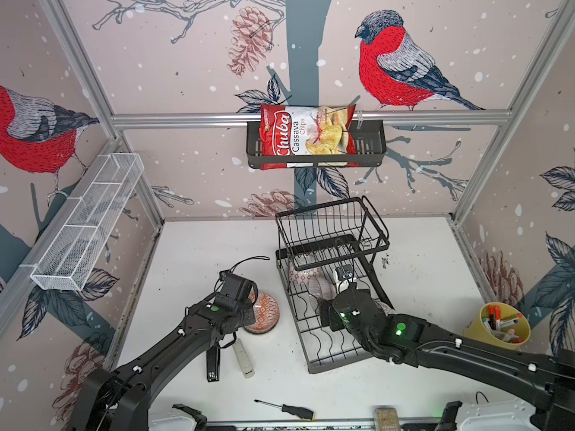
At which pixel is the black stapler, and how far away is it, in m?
(212, 353), 0.845 m
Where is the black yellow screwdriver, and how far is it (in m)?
(307, 414), 0.774 m
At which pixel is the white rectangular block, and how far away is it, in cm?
(247, 366), 83.1 cm
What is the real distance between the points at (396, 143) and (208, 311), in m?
0.810
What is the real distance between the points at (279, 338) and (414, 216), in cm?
74.9
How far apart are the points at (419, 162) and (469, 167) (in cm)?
17.9
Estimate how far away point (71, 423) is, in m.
0.425
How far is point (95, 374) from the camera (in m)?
0.436
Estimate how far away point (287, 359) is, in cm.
88.2
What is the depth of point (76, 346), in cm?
82.1
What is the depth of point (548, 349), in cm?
83.8
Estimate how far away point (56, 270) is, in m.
0.695
